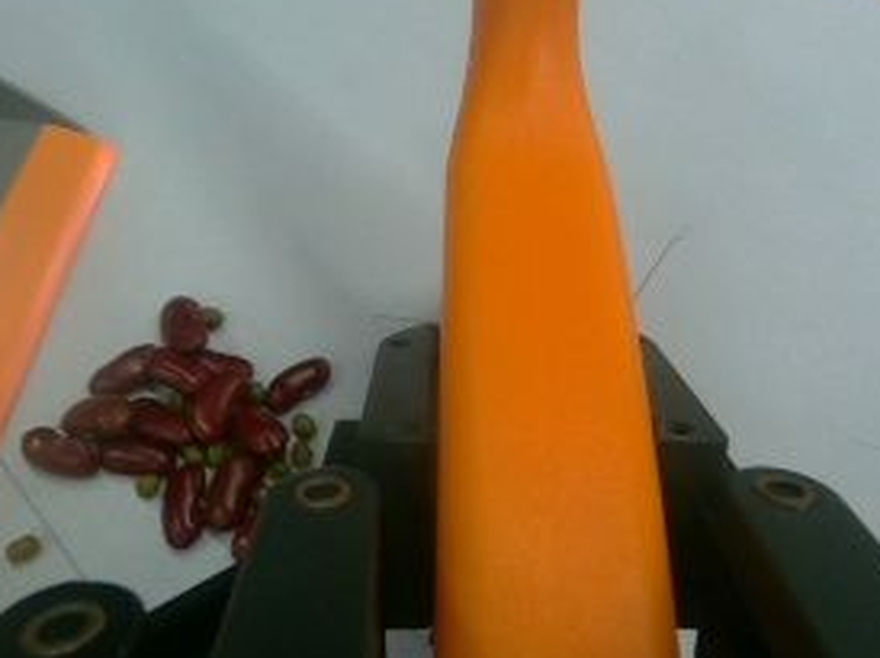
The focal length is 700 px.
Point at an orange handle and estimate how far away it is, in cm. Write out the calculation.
Position in the image: (547, 377)
Edges: (441, 343), (637, 343)
Span in the image = 637 - 441 = 196 px
True span ≈ 2.3 cm
Depth = focal length * true span / span in the image = 700 * 2.3 / 196 = 8.2 cm
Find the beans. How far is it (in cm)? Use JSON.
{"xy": [191, 425], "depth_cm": 13.4}
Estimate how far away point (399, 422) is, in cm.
8.3
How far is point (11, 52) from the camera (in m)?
0.19
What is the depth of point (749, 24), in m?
0.23
